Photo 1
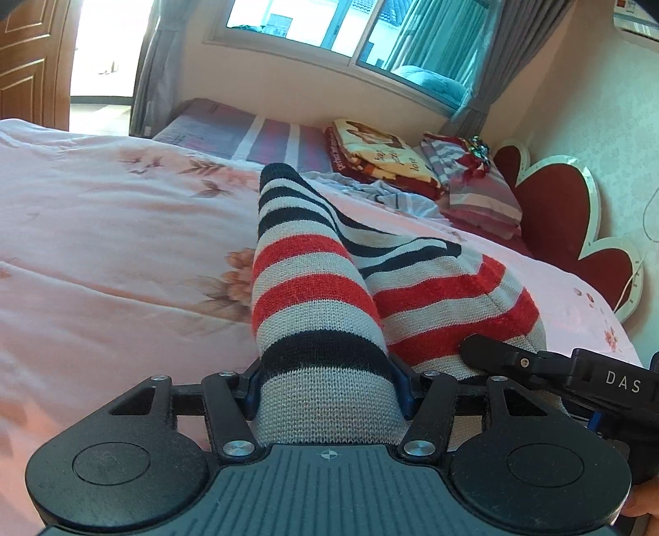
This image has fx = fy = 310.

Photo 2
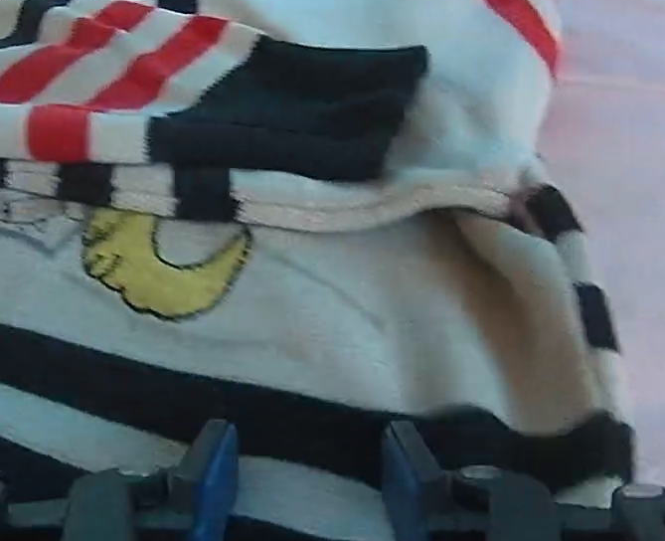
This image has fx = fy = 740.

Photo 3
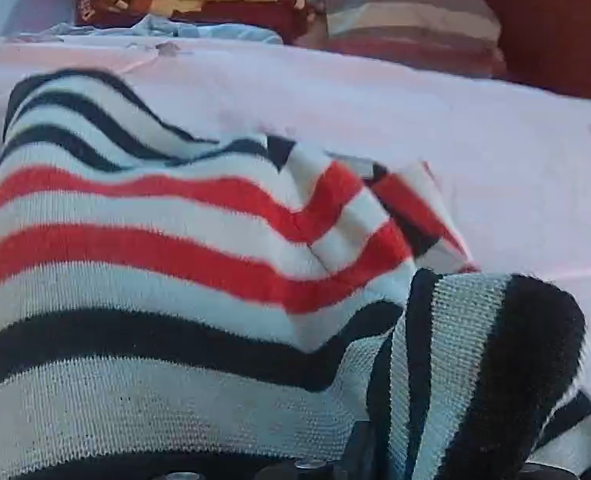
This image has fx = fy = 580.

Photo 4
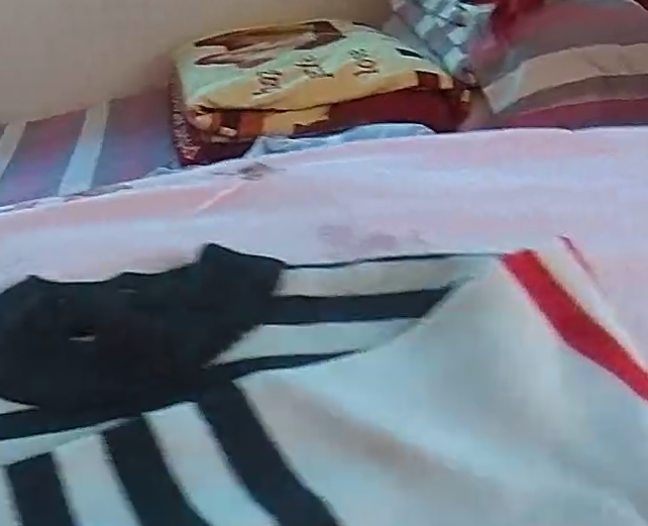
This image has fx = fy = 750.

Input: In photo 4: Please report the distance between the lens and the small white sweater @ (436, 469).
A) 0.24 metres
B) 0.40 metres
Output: A
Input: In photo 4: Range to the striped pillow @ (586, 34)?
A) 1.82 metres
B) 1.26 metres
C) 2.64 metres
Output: B
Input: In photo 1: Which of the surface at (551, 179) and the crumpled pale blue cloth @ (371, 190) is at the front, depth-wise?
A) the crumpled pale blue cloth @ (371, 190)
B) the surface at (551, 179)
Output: A
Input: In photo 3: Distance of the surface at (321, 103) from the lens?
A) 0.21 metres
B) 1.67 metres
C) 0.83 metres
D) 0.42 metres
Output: D
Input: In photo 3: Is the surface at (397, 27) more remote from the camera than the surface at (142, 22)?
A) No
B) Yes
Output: B
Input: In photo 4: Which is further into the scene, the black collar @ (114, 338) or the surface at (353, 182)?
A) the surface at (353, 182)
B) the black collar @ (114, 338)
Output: A
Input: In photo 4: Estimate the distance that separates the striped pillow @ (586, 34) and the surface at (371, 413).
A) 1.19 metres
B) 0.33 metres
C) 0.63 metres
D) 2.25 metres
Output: A
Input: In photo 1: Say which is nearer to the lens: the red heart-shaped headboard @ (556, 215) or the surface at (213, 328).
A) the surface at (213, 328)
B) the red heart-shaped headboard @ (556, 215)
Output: A
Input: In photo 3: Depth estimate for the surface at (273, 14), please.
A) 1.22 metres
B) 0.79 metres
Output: A
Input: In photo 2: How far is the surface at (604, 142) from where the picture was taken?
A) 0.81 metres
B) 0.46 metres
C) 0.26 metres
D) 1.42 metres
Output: C
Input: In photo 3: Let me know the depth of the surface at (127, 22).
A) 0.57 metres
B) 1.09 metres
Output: B
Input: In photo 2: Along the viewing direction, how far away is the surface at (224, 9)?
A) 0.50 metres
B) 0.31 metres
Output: B
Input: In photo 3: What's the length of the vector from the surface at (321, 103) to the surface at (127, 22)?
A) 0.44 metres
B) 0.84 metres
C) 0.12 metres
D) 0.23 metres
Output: B
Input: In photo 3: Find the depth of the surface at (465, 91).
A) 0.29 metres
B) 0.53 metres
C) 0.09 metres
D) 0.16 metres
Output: B
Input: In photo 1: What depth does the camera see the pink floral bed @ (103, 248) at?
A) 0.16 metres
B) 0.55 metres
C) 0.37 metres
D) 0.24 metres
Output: D
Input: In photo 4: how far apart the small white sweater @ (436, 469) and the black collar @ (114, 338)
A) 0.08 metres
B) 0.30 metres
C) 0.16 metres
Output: C
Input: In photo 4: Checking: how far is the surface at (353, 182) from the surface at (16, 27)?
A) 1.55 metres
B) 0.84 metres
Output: A
